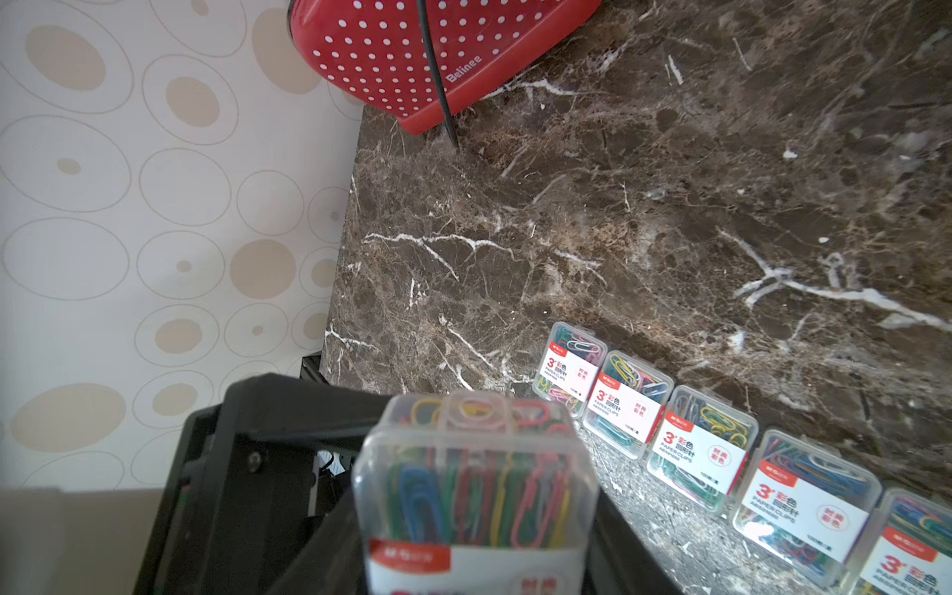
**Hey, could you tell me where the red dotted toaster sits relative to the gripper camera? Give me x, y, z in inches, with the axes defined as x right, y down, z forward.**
(-4.1, -8.4, 11.7)

